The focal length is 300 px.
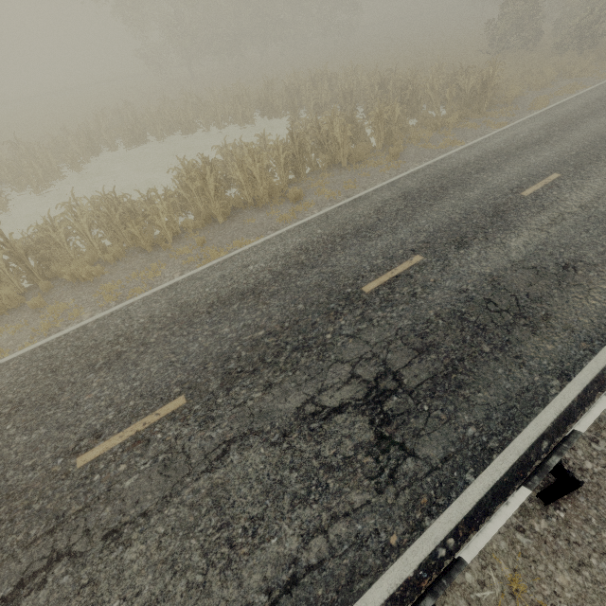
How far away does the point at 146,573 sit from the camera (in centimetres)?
366

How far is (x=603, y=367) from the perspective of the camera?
484 cm

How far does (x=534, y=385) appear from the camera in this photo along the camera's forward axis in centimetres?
473

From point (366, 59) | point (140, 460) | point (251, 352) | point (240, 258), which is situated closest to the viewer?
point (140, 460)

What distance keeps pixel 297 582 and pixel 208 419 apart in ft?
8.01

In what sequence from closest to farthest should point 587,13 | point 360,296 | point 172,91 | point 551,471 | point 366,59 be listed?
point 551,471, point 360,296, point 587,13, point 366,59, point 172,91

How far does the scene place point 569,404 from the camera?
4508 mm

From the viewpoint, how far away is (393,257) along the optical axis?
7.25m

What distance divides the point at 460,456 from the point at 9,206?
21278 mm

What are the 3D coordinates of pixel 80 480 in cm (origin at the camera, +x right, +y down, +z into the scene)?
(-329, 263, 449)

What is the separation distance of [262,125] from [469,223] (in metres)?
16.8

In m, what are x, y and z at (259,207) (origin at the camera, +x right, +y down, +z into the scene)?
(-1.50, -3.31, 10.55)

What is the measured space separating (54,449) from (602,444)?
8208mm

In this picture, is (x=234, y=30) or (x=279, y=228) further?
(x=234, y=30)

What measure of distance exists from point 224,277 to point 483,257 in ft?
20.0

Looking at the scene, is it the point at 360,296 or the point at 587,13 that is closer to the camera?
the point at 360,296

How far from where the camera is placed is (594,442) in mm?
4227

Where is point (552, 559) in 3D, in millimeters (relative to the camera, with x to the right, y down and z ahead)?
(2866, 2942, 3480)

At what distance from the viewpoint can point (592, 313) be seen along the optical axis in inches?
217

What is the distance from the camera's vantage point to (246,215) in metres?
10.3

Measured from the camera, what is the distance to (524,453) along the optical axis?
414 centimetres

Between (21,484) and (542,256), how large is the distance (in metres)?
10.4

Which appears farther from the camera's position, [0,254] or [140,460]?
[0,254]
